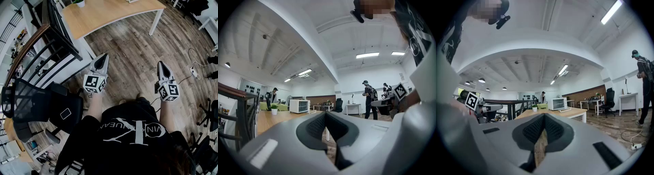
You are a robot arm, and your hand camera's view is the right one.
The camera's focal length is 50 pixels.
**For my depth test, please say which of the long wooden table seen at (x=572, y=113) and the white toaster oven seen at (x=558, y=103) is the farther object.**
The white toaster oven sits farther back.

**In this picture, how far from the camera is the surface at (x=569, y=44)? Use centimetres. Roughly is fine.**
129 centimetres.

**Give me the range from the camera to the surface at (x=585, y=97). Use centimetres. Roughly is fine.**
It's roughly 314 centimetres from the lens.

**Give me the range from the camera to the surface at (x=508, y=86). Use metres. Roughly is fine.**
5.79 metres or so.

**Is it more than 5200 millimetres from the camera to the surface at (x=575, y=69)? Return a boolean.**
false

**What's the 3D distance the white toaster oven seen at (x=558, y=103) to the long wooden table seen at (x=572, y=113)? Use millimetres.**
Somewhere around 442 millimetres.

